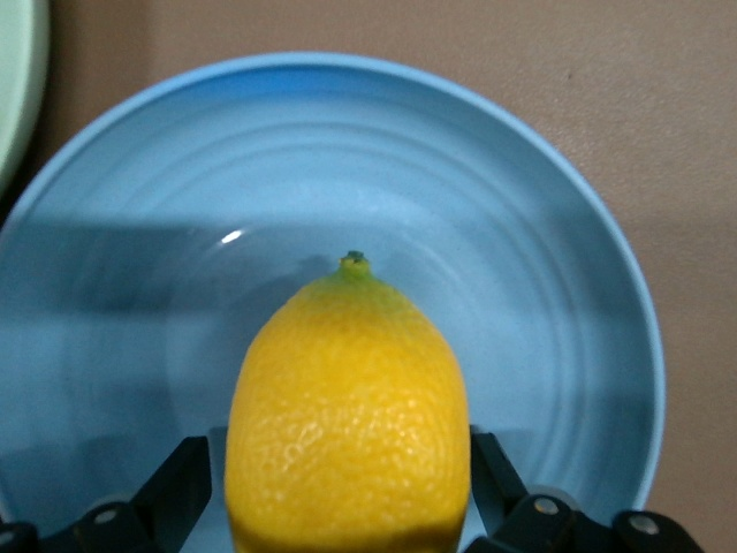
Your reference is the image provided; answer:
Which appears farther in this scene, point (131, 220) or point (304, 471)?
point (131, 220)

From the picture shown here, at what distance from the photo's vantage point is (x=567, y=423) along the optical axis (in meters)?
0.138

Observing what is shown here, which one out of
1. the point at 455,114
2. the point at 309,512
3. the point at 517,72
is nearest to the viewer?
the point at 309,512

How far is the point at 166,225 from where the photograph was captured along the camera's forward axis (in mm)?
133

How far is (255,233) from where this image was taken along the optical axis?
13.6 centimetres

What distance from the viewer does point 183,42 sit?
0.135 meters

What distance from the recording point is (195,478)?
0.136 m

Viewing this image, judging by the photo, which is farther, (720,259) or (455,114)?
(720,259)

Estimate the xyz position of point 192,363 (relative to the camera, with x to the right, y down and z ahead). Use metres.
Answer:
(-0.058, 0.028, 0.144)

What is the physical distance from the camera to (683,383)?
0.150 meters

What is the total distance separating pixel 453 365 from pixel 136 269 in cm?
9.9

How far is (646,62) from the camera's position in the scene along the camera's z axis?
13.3cm

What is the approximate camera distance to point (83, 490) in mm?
141

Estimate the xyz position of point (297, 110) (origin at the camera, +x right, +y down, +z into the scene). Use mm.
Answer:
(-20, -46, 122)

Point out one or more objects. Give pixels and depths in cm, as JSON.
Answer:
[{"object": "blue plate", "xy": [347, 151], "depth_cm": 12.7}, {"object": "yellow lemon", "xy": [347, 403], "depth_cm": 9.0}]

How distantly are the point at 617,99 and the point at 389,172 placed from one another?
0.244ft

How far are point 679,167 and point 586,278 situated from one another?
5.1 cm

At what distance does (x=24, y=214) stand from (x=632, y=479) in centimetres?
18.4
